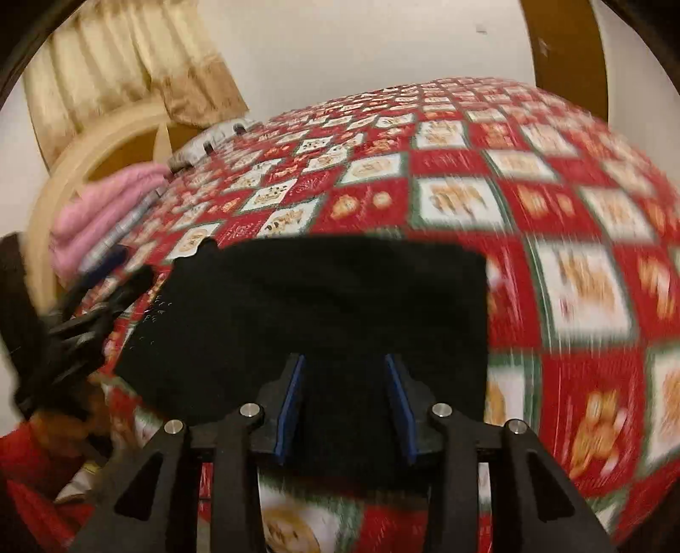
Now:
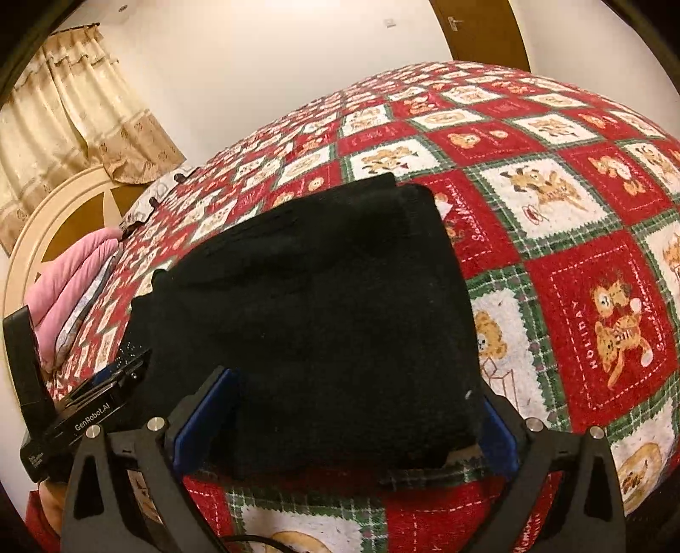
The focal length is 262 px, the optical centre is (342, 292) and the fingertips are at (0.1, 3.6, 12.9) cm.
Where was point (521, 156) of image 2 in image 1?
[577, 239]
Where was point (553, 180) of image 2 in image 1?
[597, 276]
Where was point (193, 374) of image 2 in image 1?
[236, 363]
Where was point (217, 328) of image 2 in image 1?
[268, 328]
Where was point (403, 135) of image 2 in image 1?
[475, 171]
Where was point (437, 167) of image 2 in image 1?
[499, 225]
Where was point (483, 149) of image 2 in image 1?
[546, 218]
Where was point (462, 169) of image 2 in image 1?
[521, 237]
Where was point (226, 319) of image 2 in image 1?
[279, 324]
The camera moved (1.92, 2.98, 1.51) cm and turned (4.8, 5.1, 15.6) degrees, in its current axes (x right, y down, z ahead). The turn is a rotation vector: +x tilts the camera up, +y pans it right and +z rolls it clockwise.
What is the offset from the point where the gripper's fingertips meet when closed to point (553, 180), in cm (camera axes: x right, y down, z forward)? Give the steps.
Match in image 1: (597, 276)
Lens distortion: too large to triangulate
Depth ≈ 12.8 cm
Right of the camera ≈ 15.0 cm
Down from the camera ≈ -8.0 cm
From the fingertips = (right, down, depth) − fingertips = (15.0, -8.0, 12.8) − (0.1, 3.6, 12.9) = (14.9, -11.6, -0.1) cm
Between the fingers? no
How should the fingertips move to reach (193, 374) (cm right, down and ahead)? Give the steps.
Match in image 1: (236, 363)
Lens distortion: large, but it has little effect on this depth
Corrected for the turn = (236, 363) rotated by (-4.8, -5.1, -15.6) degrees = (232, 422)
Shift in y = 422 − 374 = 48 px
Pixels from centre = 422 − 292 = 130 px
Depth = (focal length × move down − pixels from centre × move ahead) ÷ shift = (262 × 2.98 − 130 × 1.51) ÷ 48 = (780.76 − 196.3) ÷ 48 = 584.46 ÷ 48 = 12.2 cm
Right of the camera ≈ -8.3 cm
Down from the camera ≈ 4.5 cm
From the fingertips = (right, down, depth) − fingertips = (-8.3, 4.5, 12.2) − (0.1, 3.6, 12.9) = (-8.4, 0.9, -0.7) cm
Between the fingers? no
